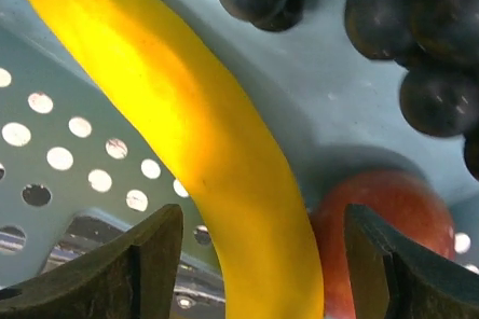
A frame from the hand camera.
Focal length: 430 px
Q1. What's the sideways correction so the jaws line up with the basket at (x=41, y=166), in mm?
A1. left: 72 mm

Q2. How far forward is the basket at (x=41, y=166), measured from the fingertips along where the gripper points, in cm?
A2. 0.5 cm

